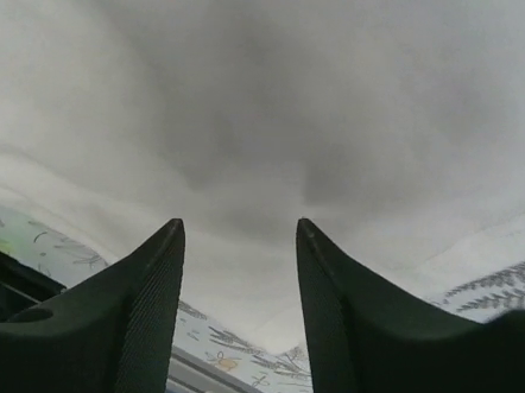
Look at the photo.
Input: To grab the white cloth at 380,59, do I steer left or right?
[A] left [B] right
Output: B
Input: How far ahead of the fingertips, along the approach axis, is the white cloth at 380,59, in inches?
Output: 0.6 inches
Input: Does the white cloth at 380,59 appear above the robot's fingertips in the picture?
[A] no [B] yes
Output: B
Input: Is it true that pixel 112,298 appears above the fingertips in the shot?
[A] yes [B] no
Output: B
